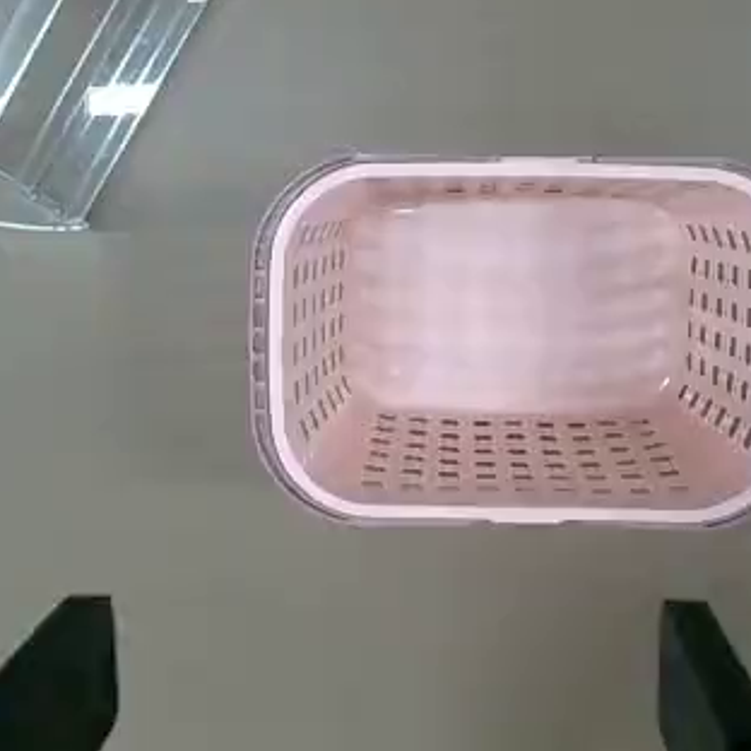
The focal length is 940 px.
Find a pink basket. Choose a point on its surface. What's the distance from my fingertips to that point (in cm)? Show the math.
Where the fingertips would meet: at (392, 614), depth ≈ 15.6 cm
Pink basket: at (516, 340), depth ≈ 66.7 cm
Ahead = object depth - fingertip depth = 66.7 - 15.6 = 51.1 cm
Right of the fingertips ≈ 6.1 cm
Down from the fingertips ≈ -3.0 cm
Total distance = √(ahead² + right² + down²) = √(51.1² + 6.1² + (-3.0)²) = 51.6 cm
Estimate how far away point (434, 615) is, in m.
0.702
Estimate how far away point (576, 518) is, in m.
0.514
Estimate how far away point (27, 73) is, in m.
0.643
